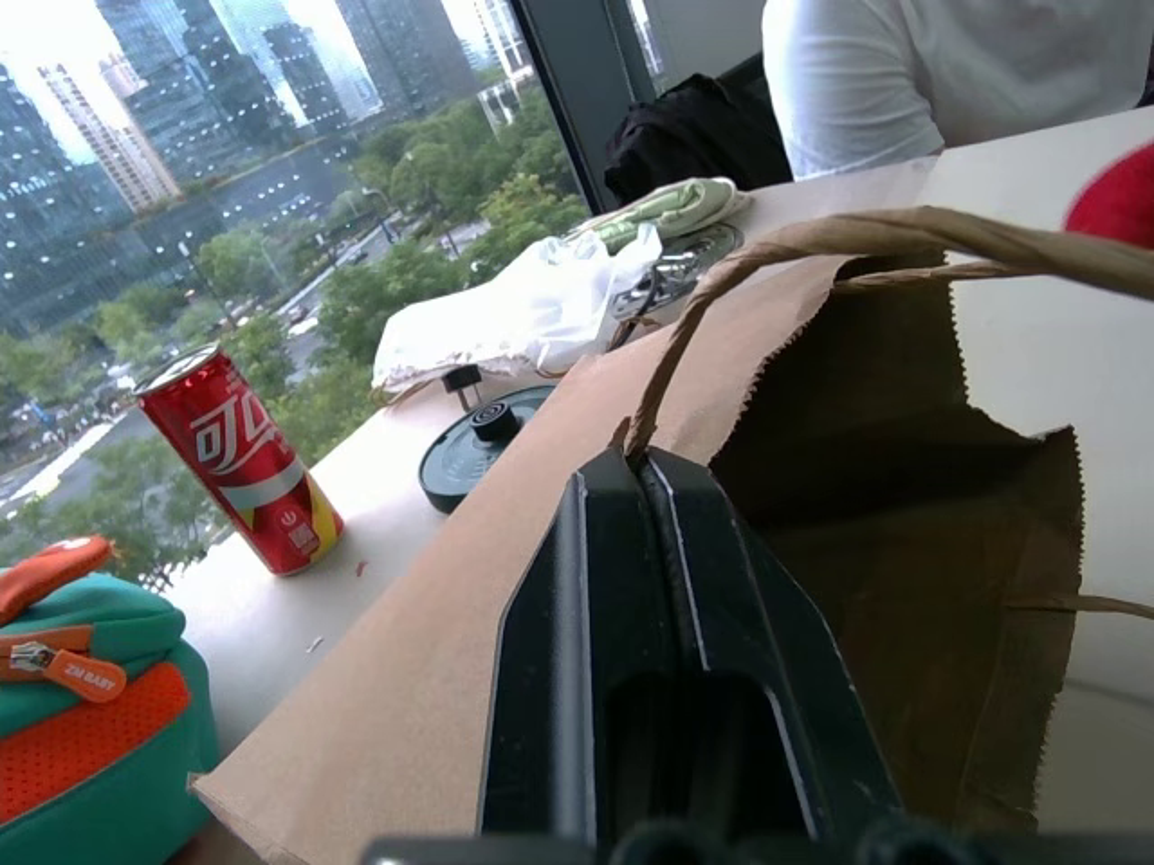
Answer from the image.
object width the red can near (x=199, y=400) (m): 0.054
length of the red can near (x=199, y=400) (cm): 15.0
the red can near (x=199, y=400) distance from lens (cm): 41.7
